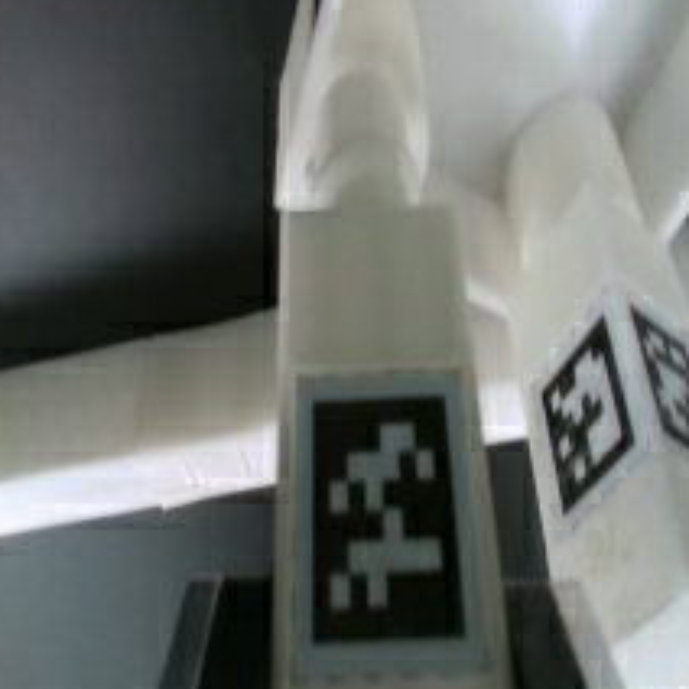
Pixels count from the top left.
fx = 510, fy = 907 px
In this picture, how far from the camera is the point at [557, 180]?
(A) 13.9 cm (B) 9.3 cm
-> (A) 13.9 cm
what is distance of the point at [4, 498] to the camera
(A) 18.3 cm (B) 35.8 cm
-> (A) 18.3 cm
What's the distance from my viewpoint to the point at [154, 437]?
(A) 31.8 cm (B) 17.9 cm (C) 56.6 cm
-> (B) 17.9 cm
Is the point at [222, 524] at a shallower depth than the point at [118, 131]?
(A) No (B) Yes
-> (A) No
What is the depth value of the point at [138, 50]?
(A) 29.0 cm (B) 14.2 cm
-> (B) 14.2 cm
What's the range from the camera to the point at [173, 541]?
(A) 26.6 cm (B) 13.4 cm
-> (A) 26.6 cm
